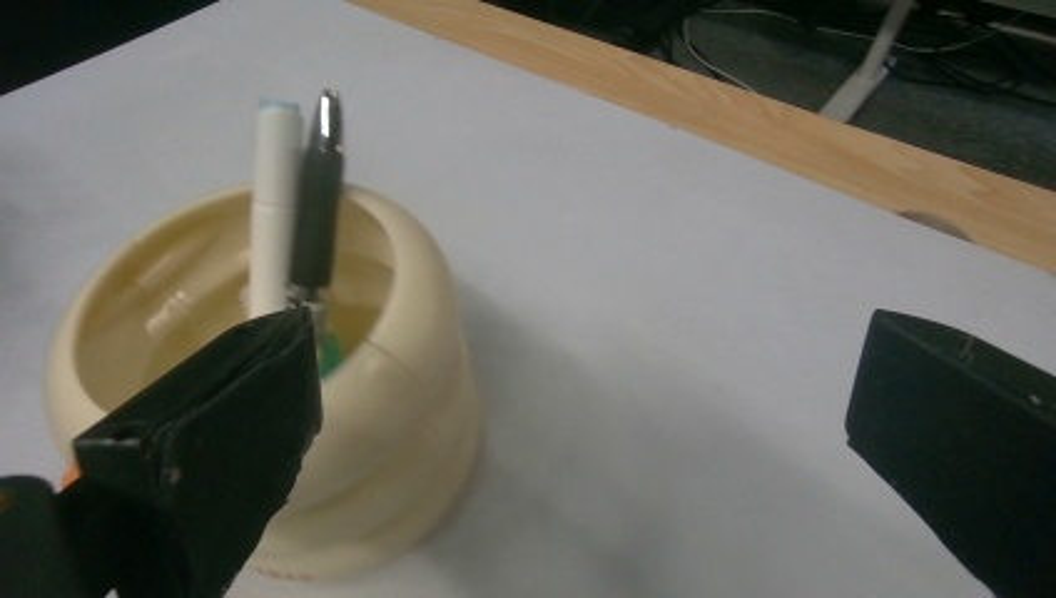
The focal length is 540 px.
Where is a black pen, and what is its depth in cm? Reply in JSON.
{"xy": [320, 180], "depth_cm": 14.8}
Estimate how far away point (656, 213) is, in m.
0.287
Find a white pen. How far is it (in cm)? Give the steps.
Location: (272, 213)
Edges: (253, 207), (295, 210)
Apparent span = √((295 - 253)² + (210 - 207)²) = 42 px
Actual span ≈ 1.1 cm
Depth = focal length × actual span / apparent span = 540 × 1.1 / 42 = 14.1 cm
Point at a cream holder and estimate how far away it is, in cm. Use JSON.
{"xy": [394, 447], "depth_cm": 13.6}
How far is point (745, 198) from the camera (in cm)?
29.2
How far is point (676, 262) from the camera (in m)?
0.266
